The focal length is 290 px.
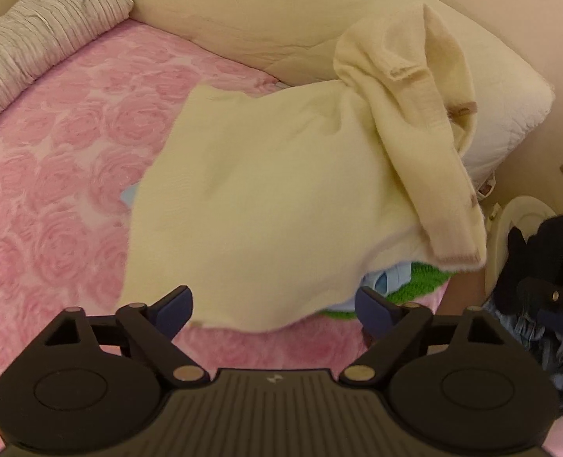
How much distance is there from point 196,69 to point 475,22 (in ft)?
1.86

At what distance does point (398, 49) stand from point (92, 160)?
501 millimetres

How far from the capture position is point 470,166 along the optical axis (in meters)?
0.42

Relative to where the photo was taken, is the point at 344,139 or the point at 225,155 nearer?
the point at 344,139

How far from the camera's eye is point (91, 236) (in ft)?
1.25

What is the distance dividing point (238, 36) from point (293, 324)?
53.9 cm

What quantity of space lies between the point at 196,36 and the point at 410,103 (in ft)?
1.77

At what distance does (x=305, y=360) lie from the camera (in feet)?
1.07

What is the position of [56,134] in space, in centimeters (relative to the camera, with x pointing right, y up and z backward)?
(-46.0, 18.9, -44.1)

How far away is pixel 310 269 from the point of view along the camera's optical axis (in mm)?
263

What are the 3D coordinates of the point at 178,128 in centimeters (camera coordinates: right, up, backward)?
(-17.4, 16.9, -45.1)

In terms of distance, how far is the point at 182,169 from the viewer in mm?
368

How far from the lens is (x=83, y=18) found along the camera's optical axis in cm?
46.9

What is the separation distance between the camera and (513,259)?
35.6 cm

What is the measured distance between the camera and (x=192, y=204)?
1.059ft

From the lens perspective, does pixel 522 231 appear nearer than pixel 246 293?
No

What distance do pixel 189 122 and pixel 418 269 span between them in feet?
1.36

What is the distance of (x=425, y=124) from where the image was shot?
25.6 centimetres

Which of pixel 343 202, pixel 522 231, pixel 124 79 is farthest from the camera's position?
pixel 124 79

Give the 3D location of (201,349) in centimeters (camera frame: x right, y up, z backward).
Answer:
(-10.0, -15.4, -33.7)

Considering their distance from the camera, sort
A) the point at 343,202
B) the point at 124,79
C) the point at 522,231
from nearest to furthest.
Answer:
the point at 343,202 < the point at 522,231 < the point at 124,79

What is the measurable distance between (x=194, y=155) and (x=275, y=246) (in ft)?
0.64

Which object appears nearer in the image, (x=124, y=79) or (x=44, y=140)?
(x=44, y=140)
